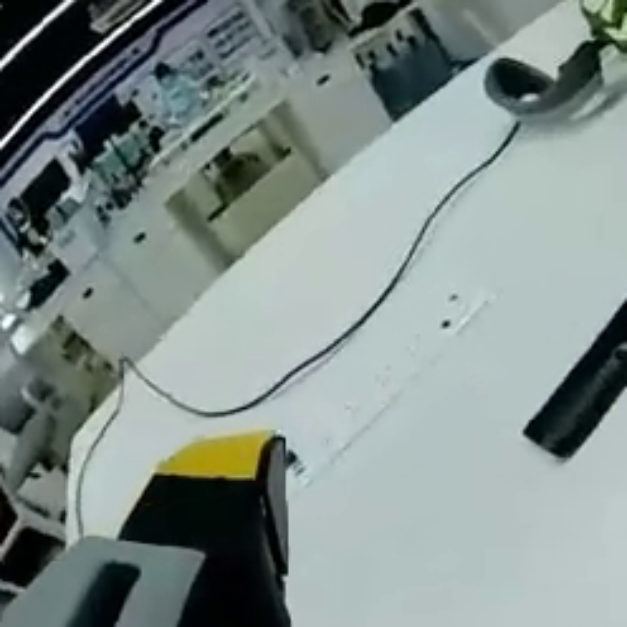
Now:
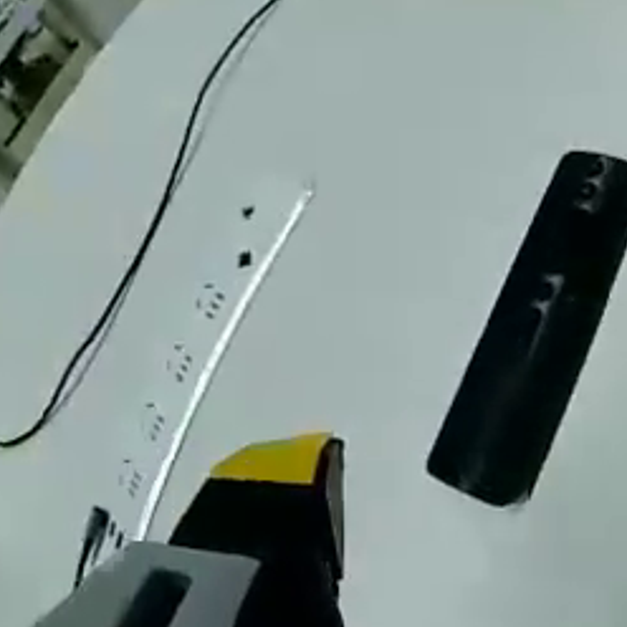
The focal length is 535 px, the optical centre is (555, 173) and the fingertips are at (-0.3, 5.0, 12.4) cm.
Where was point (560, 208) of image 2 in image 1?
out of view
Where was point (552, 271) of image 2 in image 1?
[623, 341]
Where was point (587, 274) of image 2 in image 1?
out of view
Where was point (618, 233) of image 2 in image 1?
out of view
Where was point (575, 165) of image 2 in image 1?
out of view
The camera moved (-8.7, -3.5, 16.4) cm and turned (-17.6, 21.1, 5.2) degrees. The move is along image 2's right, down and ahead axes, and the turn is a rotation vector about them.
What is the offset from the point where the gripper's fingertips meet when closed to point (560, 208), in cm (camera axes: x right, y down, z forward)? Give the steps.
Match in image 1: out of view, so can't triangulate
Depth by eye ≈ 22.9 cm
Right of the camera = (x - centre x) · depth / focal length = (560 - 555) · 22.9 / 535 = 0.2 cm
Down from the camera = (y - centre y) · depth / focal length = (208 - 173) · 22.9 / 535 = 1.5 cm
Offset = (right, down, depth) - fingertips = (0.2, 1.5, 22.9) - (-0.3, 5.0, 12.4) = (0.5, -3.5, 10.5) cm
Between the fingers? no
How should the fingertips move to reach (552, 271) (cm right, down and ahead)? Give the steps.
Match in image 1: (623, 341)
Lens distortion: small
With the camera's turn undone = (623, 341) rotated by (17.6, -21.1, -5.2) degrees = (430, 174)
Parallax in x = 430 - 552 = -122 px
Pixels from centre = 430 - 555 = -125 px
Depth = (focal length · move right - pixels from centre · move ahead) / parallax = (535 · (-8.7) - (-125) · 16.4) / (-122) = (-4654.5 - (-2050)) / (-122) = -2604.5 / (-122) = 21.3 cm
Right of the camera = (x - centre x) · depth / focal length = (552 - 555) · 21.3 / 535 = -0.1 cm
Down from the camera = (y - centre y) · depth / focal length = (271 - 173) · 21.3 / 535 = 3.9 cm
Offset = (right, down, depth) - fingertips = (-0.1, 3.9, 21.3) - (-0.3, 5.0, 12.4) = (0.2, -1.1, 8.9) cm
Between the fingers? no
